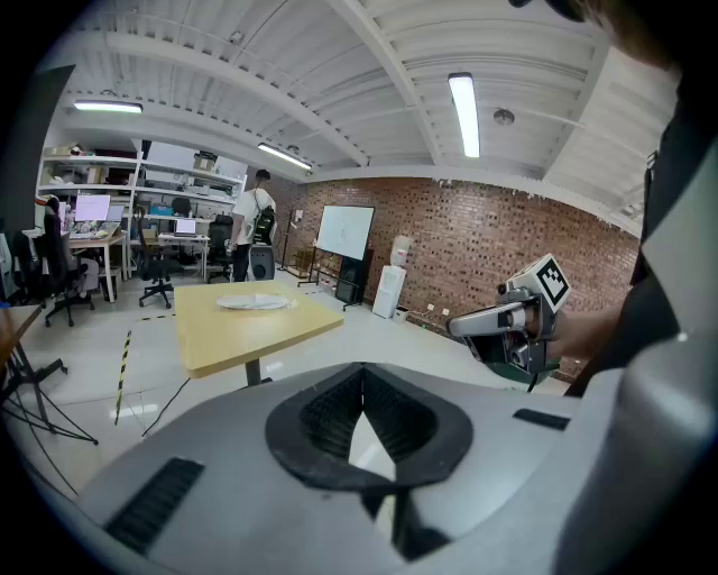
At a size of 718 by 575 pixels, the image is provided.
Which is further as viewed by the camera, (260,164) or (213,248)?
(260,164)

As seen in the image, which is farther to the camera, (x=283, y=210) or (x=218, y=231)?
(x=283, y=210)

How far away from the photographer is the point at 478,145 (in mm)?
1334

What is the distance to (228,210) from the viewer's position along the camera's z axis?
284.6cm

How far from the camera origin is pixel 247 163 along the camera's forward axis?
2.979m

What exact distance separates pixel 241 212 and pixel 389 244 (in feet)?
7.574

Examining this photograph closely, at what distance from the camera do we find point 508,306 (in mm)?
186

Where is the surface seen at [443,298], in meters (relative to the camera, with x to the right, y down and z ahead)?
(1.320, 0.260, 2.522)

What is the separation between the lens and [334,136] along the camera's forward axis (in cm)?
228.9

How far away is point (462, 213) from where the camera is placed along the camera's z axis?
2.278 m

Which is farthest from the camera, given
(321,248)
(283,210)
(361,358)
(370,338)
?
(283,210)

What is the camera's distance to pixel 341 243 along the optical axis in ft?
9.769

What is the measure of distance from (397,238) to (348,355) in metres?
1.882

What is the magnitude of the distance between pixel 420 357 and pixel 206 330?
6.680ft

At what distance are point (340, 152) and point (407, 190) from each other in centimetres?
174.9

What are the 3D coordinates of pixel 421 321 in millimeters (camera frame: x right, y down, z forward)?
(1023, 673, 2718)

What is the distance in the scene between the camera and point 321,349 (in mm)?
1651

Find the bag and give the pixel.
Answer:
(252,301)
